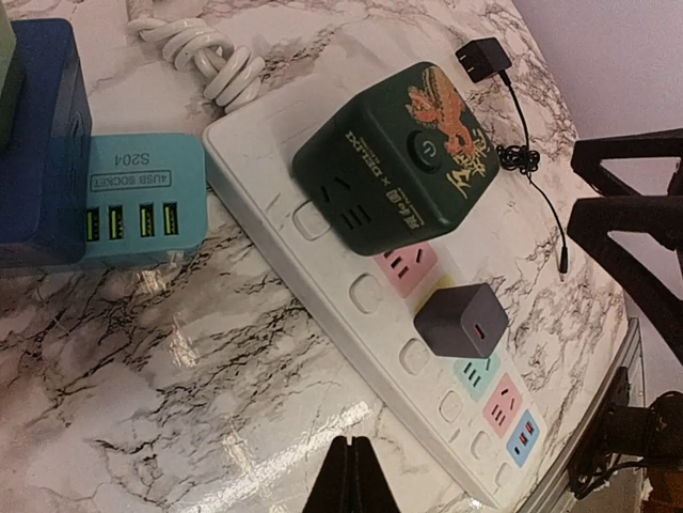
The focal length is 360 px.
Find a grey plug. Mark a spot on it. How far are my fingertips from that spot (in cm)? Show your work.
Where the fingertips would meet: pixel (351, 451), depth ≈ 9.3 cm
Grey plug: pixel (461, 317), depth ≈ 15.0 cm
Forward = object depth - fingertip depth = 15.0 - 9.3 = 5.7 cm
Right of the fingertips ≈ 4.8 cm
Down from the fingertips ≈ -3.0 cm
Total distance = sqrt(forward^2 + right^2 + down^2) = sqrt(5.7^2 + 4.8^2 + (-3.0)^2) = 8.0 cm
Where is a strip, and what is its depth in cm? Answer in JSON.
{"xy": [261, 134], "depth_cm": 14.9}
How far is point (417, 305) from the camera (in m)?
0.180
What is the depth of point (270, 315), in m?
0.172
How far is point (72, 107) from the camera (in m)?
0.074
